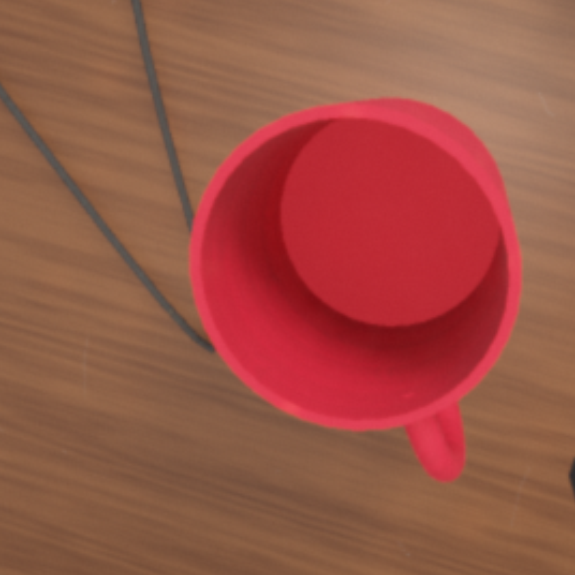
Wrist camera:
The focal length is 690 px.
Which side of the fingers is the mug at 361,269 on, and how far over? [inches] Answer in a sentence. The left-right offset of the mug at 361,269 with respect to the end effector is 0.6 inches right.
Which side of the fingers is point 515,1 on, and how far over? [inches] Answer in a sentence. The left-right offset of point 515,1 with respect to the end effector is 2.7 inches right.
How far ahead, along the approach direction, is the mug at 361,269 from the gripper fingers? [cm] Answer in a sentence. Along the gripper's pointing direction, the mug at 361,269 lies ahead of the fingertips by 14.5 centimeters.
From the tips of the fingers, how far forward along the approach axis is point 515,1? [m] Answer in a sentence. Only counting the approach direction, point 515,1 is forward of the fingertip plane by 0.173 meters.
